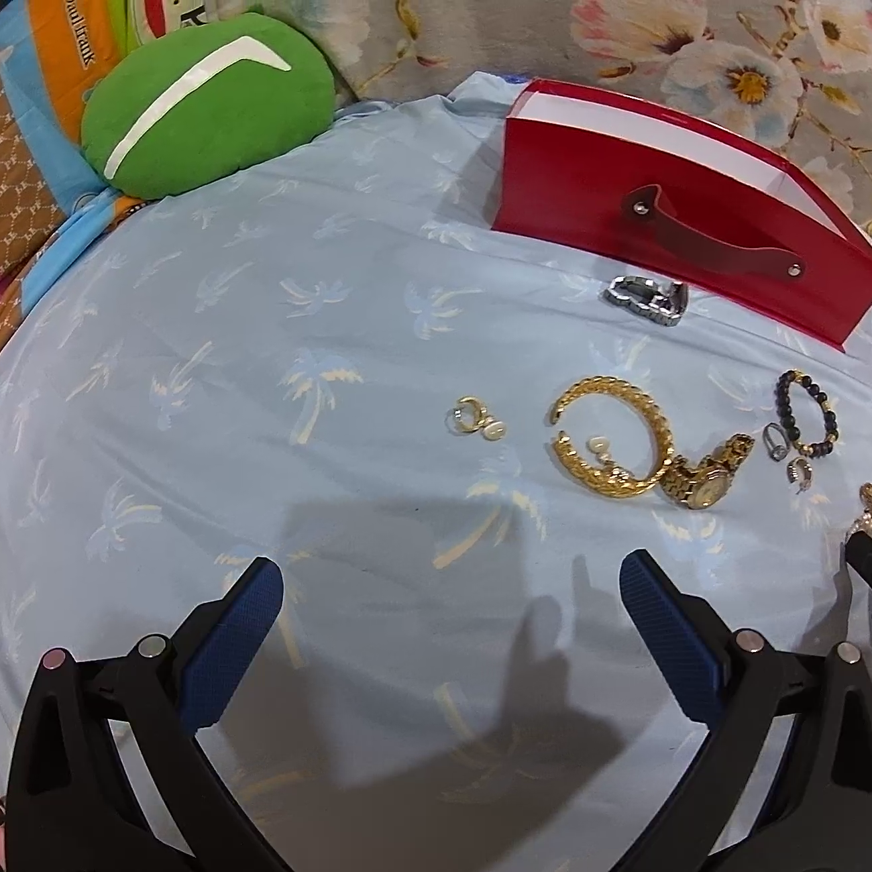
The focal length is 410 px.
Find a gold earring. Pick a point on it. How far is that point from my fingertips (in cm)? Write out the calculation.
Where the fingertips would meet: at (447, 543), depth ≈ 13.1 cm
Gold earring: at (471, 416), depth ≈ 18.1 cm
Ahead = object depth - fingertip depth = 18.1 - 13.1 = 5.0 cm
Right of the fingertips ≈ 1.1 cm
Down from the fingertips ≈ -4.3 cm
Total distance = √(ahead² + right² + down²) = √(5.0² + 1.1² + (-4.3)²) = 6.7 cm
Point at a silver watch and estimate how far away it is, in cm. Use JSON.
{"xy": [646, 298], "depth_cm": 22.4}
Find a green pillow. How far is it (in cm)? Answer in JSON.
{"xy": [251, 110], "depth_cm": 34.8}
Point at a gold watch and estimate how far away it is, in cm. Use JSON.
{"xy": [699, 485], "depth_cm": 14.8}
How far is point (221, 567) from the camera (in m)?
0.14
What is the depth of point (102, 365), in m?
0.20
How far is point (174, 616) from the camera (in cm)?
12.6
